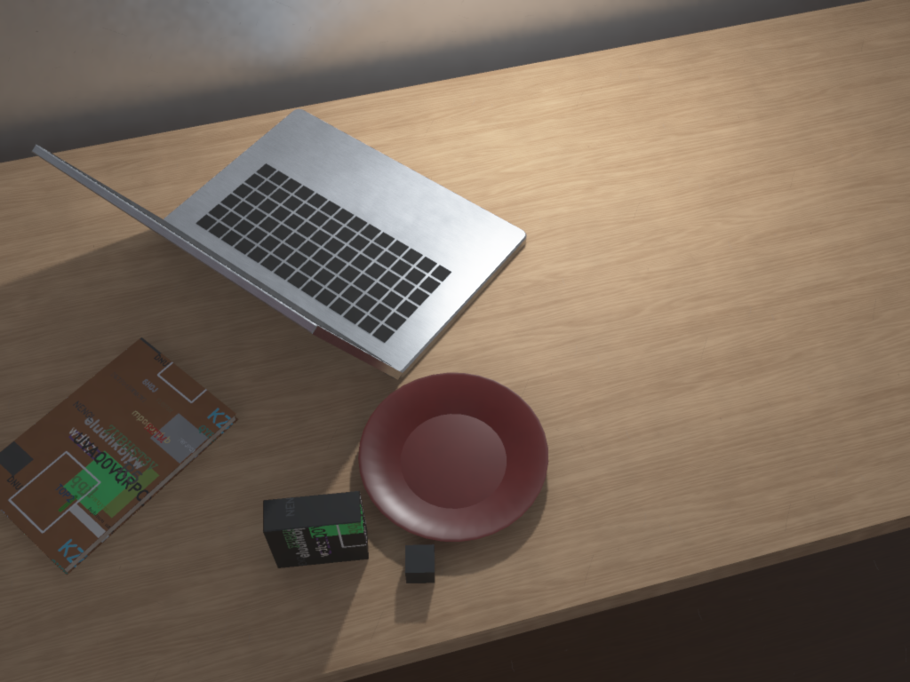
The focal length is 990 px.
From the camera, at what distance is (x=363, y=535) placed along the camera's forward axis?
821 millimetres

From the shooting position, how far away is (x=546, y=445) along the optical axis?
0.91 m

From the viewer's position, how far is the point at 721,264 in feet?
3.44

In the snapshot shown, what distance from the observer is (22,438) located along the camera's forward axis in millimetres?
921

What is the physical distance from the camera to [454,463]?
91.1 centimetres

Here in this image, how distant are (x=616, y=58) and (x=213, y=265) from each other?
0.66 m

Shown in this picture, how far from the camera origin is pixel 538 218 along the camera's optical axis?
3.563ft

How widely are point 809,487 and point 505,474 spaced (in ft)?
0.91

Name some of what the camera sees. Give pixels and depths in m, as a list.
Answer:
- block (419,564): 0.835 m
- book (107,452): 0.912 m

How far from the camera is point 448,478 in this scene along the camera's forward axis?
0.90m

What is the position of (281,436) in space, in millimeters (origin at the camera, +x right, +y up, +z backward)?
(-164, -90, -934)

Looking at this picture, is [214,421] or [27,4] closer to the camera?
[214,421]

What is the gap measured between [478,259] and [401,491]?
27.5cm

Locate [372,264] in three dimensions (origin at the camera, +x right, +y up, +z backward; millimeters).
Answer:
(-86, 81, -1034)

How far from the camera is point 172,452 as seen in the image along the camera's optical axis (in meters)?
0.91

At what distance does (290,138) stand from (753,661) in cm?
115.9

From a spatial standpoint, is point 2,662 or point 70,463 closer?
point 2,662

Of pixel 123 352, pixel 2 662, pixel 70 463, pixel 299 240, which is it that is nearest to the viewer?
pixel 2 662
